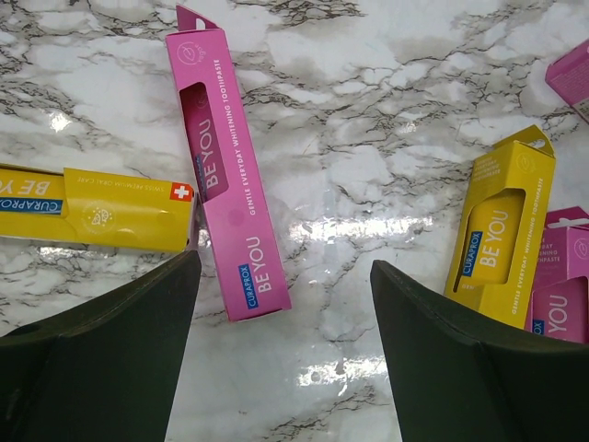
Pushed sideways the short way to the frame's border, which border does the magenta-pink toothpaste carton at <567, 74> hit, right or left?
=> Right
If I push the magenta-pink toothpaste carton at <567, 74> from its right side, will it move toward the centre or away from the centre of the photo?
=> Toward the centre
